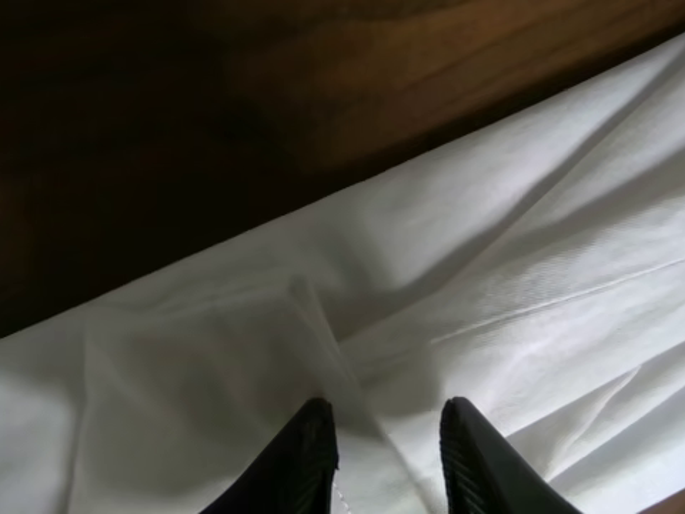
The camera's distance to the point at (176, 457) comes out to 109 mm.
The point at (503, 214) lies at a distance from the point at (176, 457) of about 97 mm.
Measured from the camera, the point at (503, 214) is 115 mm away.
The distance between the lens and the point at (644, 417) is 134 mm.
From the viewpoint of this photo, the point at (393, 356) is 112 mm away.
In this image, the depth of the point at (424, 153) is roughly 121 mm.
